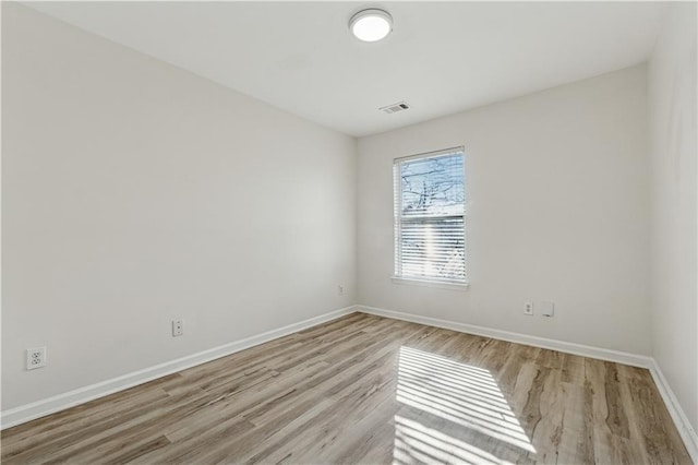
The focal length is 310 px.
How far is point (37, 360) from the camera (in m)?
1.914
